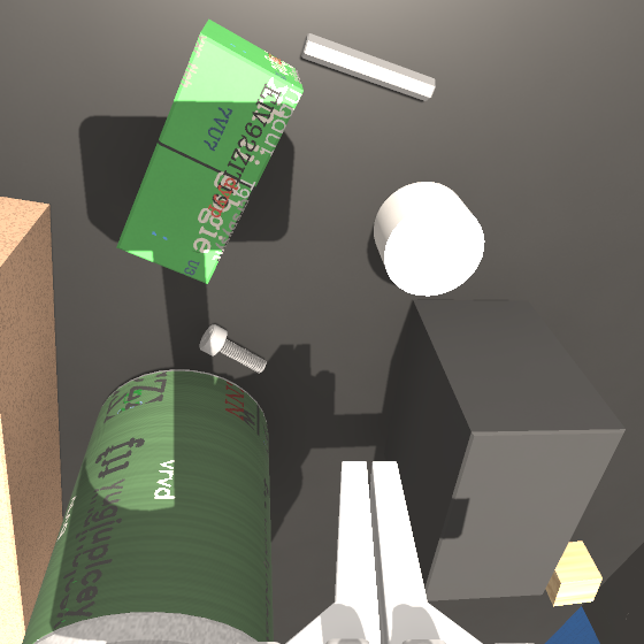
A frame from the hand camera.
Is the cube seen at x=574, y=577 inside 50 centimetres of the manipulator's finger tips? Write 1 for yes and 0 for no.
1
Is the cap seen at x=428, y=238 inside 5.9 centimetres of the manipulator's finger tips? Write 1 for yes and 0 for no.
0
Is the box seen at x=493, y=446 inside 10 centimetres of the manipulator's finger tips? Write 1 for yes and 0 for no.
1
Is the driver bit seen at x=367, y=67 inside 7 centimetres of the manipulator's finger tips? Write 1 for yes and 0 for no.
0
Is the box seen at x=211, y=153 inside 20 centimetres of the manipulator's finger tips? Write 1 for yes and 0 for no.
1
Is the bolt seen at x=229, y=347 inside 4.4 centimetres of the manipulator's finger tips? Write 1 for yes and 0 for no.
0
